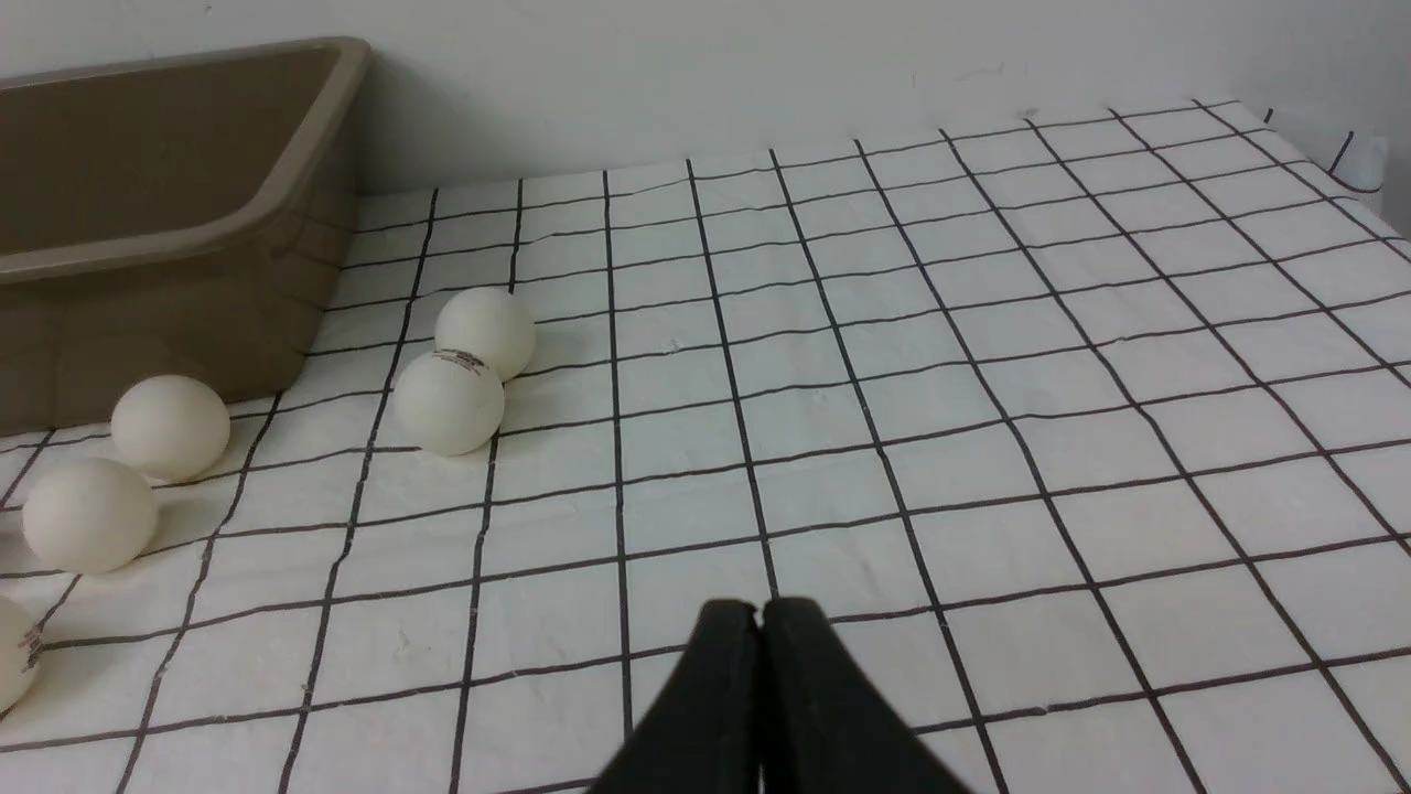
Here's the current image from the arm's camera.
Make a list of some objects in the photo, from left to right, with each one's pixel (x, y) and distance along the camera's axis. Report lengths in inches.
- white ball: [20, 642], 12.1 in
- white ball: [87, 515], 13.1 in
- white ball: [165, 427], 14.6 in
- brown plastic bin: [194, 216], 21.7 in
- white ball: [450, 403], 14.3 in
- white ball: [491, 324], 15.7 in

